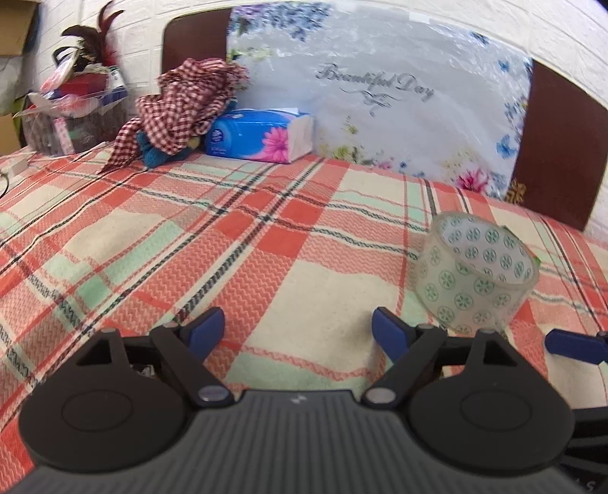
Operator: Need depth of the spot at (105,96) from the camera.
Robot: 16.3 inches.
Operator: camera to the spot at (366,70) distance pls
Robot: 13.3 inches.
Operator: Compare the depth of the spot at (475,321) and the spot at (120,229). Which is farther?
Robot: The spot at (120,229).
Operator: What's the depth to the spot at (354,353)?
Robot: 5.4 inches.
Operator: In three-dimensional space, how far apart are the spot at (366,70) and the spot at (105,96)?
Robot: 19.3 inches.
